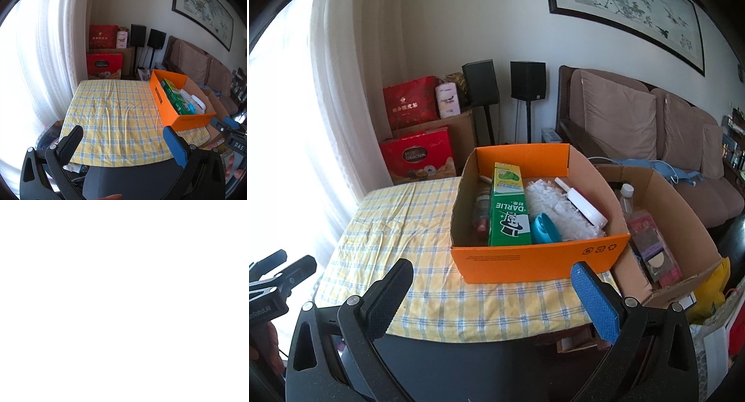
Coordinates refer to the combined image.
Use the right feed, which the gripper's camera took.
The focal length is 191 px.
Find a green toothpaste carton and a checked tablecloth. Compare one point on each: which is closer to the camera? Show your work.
Green toothpaste carton: pixel (510, 217), depth ≈ 28.7 cm
Checked tablecloth: pixel (398, 223), depth ≈ 40.7 cm
Comparison: 28.7 < 40.7
Closer: green toothpaste carton
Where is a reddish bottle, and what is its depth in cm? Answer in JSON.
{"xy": [481, 210], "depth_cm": 37.0}
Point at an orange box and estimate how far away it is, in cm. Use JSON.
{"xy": [538, 263], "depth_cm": 23.5}
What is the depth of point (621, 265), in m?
0.242
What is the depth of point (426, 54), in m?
0.804
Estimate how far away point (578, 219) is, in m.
0.293
